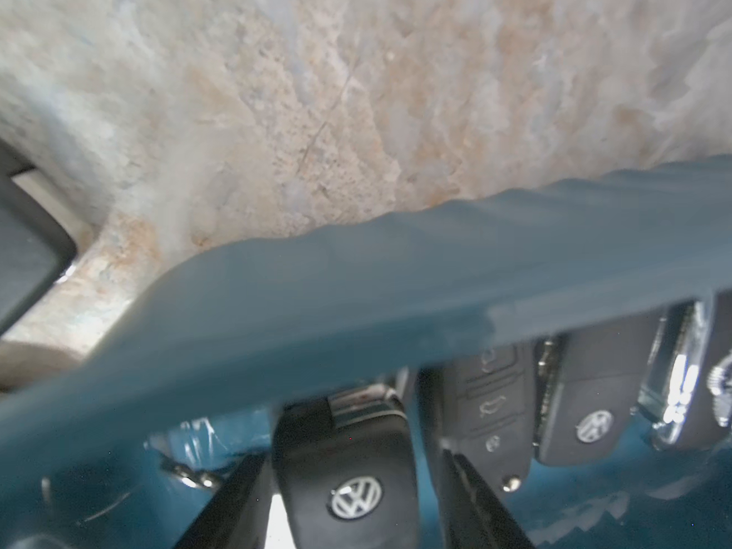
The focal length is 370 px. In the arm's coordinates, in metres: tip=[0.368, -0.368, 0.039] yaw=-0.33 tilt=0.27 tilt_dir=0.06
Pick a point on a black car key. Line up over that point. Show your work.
Black car key: at (352, 482)
Going straight down, the gripper lands at: (357, 467)
Gap right in the image ≈ -0.003 m
Gap up in the image ≈ 0.005 m (measured in the arm's xy plane; from this camera angle, the point appears below the landing spot)
Image right, in the arm's axes = (cos(yaw), sin(yaw)) = (cos(-0.33), sin(-0.33)) = (0.946, -0.324)
Image up, in the arm's axes = (-sin(yaw), cos(yaw)) = (0.324, 0.946)
Move = gap right × image right + gap up × image up = -0.003 × (0.946, -0.324) + 0.005 × (0.324, 0.946) = (-0.001, 0.006) m
Target = tip + move = (0.368, -0.368) + (-0.001, 0.006) = (0.367, -0.362) m
Distance to move = √((-0.001)² + 0.006²) = 0.006 m
Lined up already (within 0.02 m)? 0.006 < 0.02, so yes
